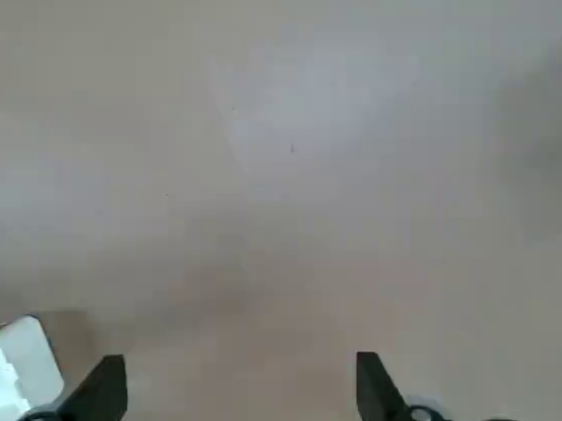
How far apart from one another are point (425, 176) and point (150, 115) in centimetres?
40.5

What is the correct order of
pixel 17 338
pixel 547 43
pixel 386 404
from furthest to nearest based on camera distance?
pixel 547 43
pixel 17 338
pixel 386 404

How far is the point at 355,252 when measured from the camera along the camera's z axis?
590mm

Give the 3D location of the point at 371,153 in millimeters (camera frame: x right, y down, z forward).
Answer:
(130, -81, 571)

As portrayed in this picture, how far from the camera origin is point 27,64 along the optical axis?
53.0 centimetres

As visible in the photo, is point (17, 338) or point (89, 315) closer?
point (17, 338)

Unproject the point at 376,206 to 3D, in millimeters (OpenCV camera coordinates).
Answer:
(140, -6, 582)

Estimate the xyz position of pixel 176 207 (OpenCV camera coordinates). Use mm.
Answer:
(-153, -4, 567)

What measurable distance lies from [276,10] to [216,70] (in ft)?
0.37

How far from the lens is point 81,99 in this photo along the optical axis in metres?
0.54

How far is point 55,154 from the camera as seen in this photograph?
54.7 centimetres

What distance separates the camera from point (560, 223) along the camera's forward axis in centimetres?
60.3

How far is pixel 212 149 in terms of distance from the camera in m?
0.56

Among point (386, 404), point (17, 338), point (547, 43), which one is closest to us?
point (386, 404)

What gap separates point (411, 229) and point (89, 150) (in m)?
0.48

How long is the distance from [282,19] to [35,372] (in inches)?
23.34

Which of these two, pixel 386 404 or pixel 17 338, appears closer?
pixel 386 404

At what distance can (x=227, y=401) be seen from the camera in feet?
2.00

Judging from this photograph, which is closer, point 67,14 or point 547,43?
point 67,14

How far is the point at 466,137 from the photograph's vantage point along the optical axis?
57.7 centimetres

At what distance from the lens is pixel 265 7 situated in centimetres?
53.6

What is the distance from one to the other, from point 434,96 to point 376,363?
1.725ft

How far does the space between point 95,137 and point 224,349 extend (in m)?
0.37
